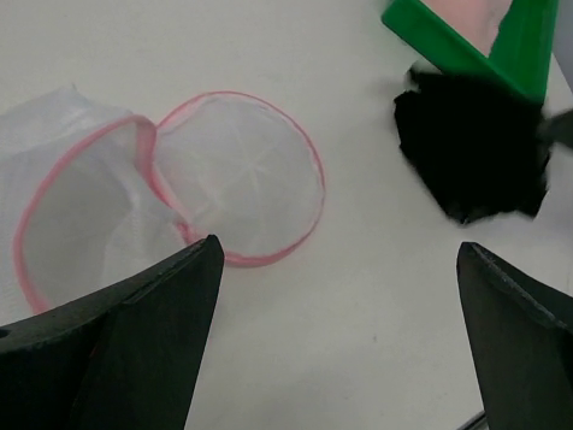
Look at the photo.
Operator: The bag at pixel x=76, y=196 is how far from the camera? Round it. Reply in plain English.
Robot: About 29 cm.
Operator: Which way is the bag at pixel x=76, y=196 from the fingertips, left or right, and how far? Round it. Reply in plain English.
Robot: 17 cm to the left, more or less.
